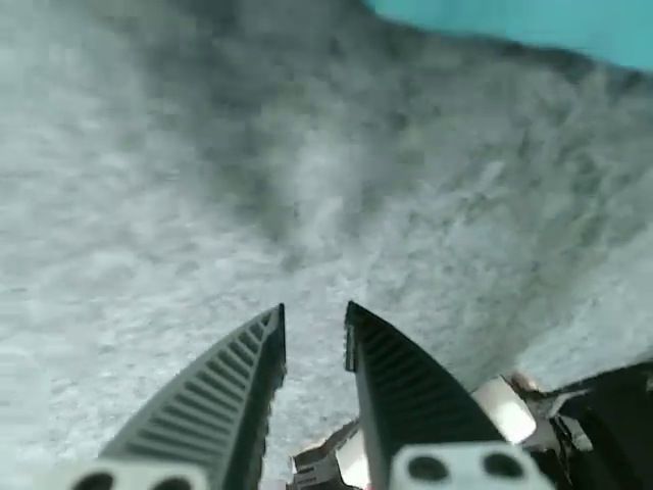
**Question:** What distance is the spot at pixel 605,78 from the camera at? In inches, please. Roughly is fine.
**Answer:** 5

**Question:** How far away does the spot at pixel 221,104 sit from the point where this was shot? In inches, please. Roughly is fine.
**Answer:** 4

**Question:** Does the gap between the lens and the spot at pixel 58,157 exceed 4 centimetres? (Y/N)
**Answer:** Y.

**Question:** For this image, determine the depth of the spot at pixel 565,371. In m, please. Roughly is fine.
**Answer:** 0.24

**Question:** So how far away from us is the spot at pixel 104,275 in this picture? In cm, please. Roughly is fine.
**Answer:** 13

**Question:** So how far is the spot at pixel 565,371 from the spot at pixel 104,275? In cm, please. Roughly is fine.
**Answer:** 23

